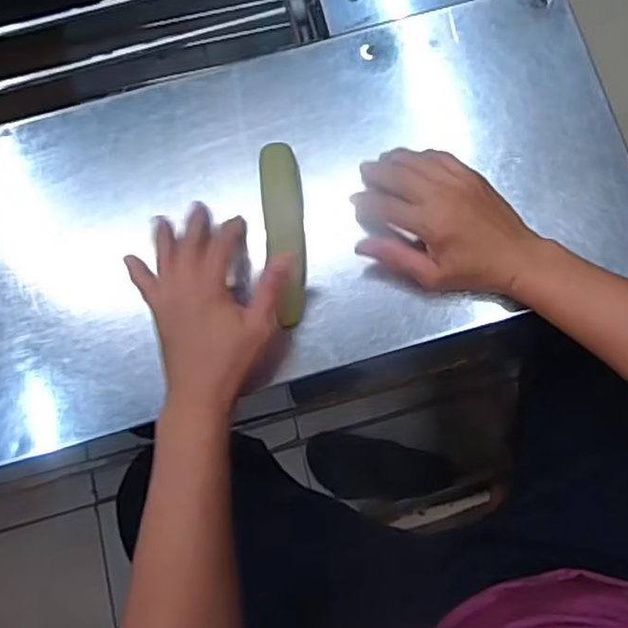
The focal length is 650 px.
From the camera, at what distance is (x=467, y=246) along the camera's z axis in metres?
0.48

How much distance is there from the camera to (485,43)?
568 millimetres

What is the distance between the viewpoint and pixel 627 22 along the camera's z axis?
147.9 centimetres

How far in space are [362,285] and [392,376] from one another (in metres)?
0.73

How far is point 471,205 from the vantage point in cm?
49.6

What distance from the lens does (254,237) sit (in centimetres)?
58.6

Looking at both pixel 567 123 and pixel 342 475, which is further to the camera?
pixel 342 475

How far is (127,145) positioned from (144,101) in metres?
0.04

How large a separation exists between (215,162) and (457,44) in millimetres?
248

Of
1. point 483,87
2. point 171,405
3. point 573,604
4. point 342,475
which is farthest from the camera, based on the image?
point 342,475

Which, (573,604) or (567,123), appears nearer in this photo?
(573,604)

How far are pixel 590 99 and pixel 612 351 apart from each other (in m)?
0.24

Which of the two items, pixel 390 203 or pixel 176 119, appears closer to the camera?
pixel 390 203

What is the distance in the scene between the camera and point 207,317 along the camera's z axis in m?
0.50

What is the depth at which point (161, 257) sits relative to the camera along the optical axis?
55.6 centimetres

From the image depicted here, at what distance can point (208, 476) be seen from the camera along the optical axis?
1.613 feet

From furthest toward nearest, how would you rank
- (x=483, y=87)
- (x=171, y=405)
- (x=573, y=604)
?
(x=483, y=87) > (x=171, y=405) > (x=573, y=604)

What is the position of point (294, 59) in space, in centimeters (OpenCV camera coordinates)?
(-1.8, -23.9, 59.6)

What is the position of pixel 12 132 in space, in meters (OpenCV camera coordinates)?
(-0.272, -0.168, 0.623)

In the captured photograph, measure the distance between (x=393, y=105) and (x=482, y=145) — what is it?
0.09 metres

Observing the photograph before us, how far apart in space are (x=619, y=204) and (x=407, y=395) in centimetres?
77.6

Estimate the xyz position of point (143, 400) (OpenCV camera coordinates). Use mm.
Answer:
(-138, 69, 567)

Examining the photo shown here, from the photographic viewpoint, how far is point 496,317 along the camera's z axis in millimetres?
530
